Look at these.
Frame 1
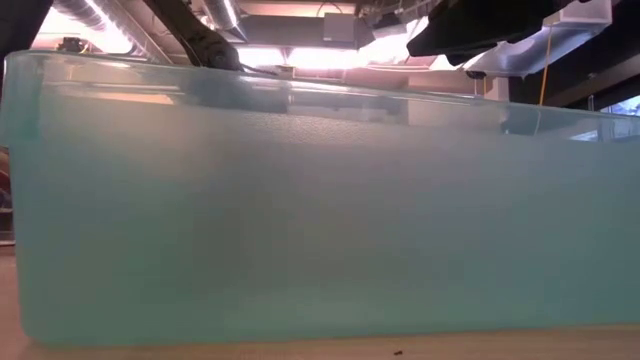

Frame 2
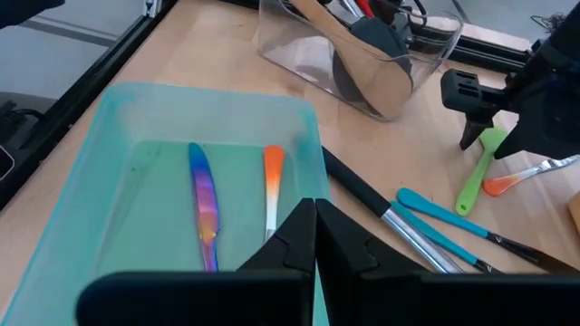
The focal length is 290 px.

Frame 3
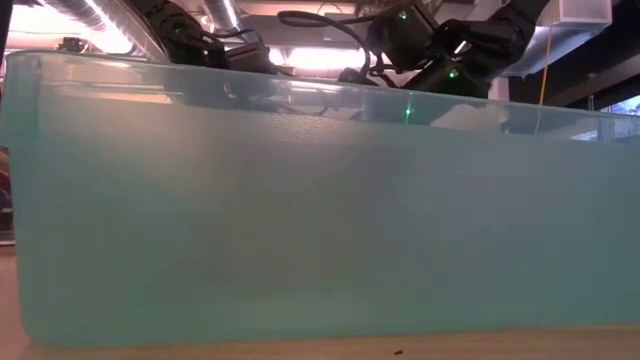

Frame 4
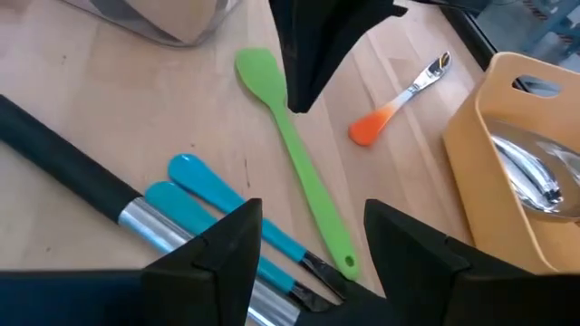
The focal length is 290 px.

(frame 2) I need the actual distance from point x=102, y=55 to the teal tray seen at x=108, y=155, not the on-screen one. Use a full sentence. The straight-line distance between point x=102, y=55 and the teal tray seen at x=108, y=155 is 0.196 m.
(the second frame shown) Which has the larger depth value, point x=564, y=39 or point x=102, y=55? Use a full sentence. Of point x=564, y=39 and point x=102, y=55, the camera is farther from point x=102, y=55.
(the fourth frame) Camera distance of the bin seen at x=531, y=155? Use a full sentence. Measured from the camera, the bin seen at x=531, y=155 is 0.231 m away.
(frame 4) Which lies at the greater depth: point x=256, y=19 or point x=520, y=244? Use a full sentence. Measured from the camera, the farther of point x=256, y=19 and point x=520, y=244 is point x=256, y=19.
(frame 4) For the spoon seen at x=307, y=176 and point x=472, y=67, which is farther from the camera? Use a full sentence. Measured from the camera, the farther of the spoon seen at x=307, y=176 and point x=472, y=67 is point x=472, y=67.
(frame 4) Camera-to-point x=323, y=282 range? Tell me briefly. From the lens, point x=323, y=282 is about 0.172 m away.
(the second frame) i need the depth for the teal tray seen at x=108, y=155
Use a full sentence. The depth of the teal tray seen at x=108, y=155 is 0.250 m.
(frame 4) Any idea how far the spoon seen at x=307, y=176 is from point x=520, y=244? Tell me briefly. The spoon seen at x=307, y=176 and point x=520, y=244 are 0.135 m apart.
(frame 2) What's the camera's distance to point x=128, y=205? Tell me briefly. The range from the camera to point x=128, y=205 is 0.260 m.
